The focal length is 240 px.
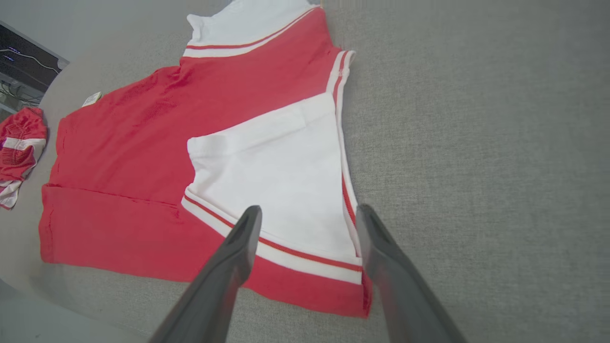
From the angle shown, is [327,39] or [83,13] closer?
[327,39]

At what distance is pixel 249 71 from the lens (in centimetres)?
22.3

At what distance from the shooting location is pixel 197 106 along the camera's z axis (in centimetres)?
24.0

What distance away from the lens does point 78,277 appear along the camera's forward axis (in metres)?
0.269

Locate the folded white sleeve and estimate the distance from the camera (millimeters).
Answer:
(276, 181), 181 millimeters

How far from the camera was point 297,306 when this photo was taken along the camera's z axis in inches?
6.45

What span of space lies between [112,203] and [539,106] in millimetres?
382

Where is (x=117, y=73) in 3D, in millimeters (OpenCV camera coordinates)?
(-286, -150, 353)

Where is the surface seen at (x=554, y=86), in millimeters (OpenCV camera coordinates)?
(155, -52, 140)

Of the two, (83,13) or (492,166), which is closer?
(492,166)

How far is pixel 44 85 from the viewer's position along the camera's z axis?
1110 mm

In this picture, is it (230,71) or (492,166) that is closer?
(492,166)

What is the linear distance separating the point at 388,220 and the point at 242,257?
105mm

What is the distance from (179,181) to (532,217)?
261 mm

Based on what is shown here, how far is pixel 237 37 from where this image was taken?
0.816ft

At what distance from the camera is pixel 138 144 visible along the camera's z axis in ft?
0.861

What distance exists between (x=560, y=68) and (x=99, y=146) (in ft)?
1.500

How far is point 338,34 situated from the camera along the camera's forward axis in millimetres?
209
